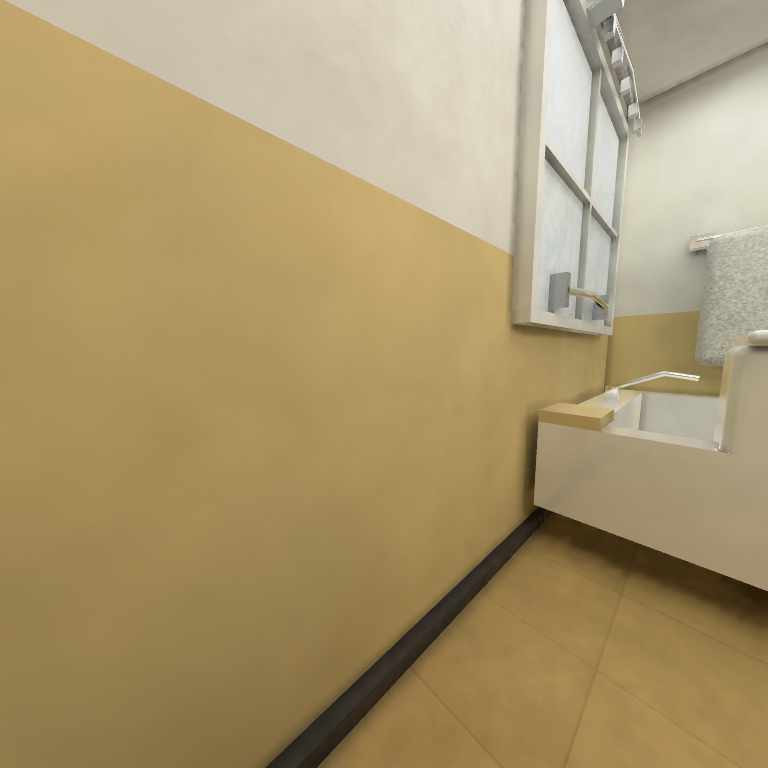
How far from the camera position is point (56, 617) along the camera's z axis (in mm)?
349

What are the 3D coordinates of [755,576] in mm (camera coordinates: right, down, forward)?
(1052, 545, 814)

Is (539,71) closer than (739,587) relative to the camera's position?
Yes

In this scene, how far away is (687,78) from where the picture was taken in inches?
71.39

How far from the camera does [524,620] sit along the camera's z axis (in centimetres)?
90.8

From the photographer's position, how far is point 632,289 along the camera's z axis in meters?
2.098

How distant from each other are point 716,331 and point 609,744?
2.124 meters

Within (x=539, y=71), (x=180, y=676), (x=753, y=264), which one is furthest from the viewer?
(x=753, y=264)

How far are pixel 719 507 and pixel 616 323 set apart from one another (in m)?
1.742

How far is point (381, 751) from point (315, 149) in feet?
3.994

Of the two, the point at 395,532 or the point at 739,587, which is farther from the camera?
the point at 739,587

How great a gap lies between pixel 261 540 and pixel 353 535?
0.217m

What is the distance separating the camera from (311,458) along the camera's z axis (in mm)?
567

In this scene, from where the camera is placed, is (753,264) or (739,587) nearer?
(739,587)

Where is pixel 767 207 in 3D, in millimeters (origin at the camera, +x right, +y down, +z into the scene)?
(2192, -1009, 1642)

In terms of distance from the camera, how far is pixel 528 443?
4.314ft

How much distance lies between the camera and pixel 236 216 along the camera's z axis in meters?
0.444

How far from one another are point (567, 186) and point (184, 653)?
1915 mm

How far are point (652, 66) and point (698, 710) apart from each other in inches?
118.95

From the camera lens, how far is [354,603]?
675mm

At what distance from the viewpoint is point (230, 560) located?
1.574 ft

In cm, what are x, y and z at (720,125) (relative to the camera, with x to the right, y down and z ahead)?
(204.1, -156.8, 174.3)

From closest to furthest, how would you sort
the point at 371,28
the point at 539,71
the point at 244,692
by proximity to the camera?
the point at 244,692 → the point at 371,28 → the point at 539,71
